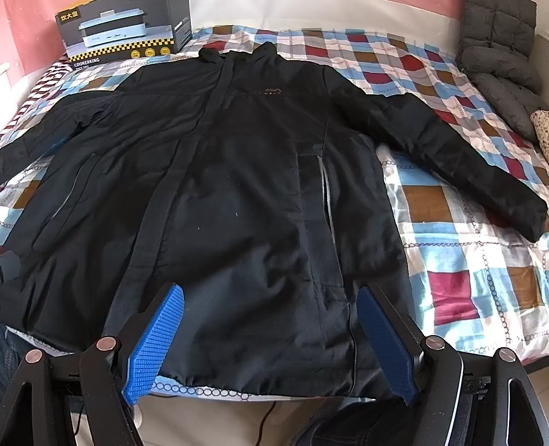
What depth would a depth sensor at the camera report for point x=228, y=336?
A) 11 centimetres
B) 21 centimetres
B
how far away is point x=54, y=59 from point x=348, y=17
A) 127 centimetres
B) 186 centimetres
A
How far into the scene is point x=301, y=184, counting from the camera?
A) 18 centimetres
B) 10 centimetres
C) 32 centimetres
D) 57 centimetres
C
